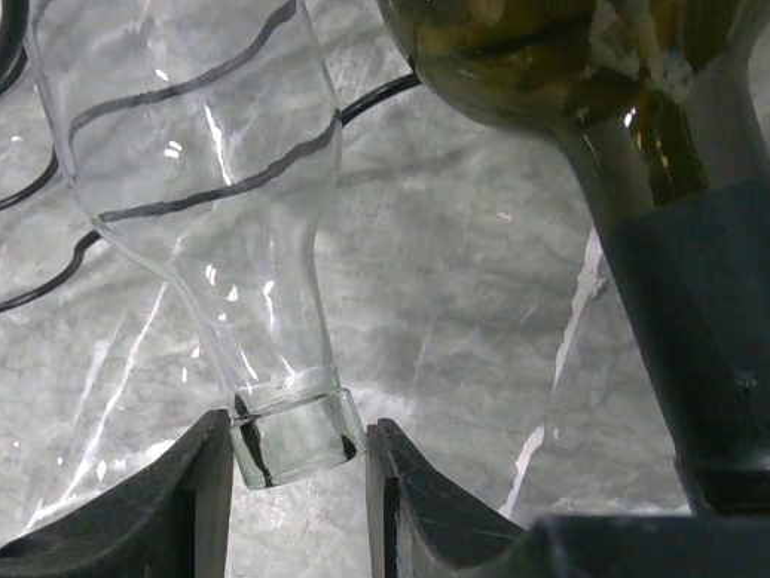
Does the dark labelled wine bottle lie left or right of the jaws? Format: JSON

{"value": "right"}

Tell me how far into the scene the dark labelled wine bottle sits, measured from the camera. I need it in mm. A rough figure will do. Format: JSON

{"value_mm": 104}

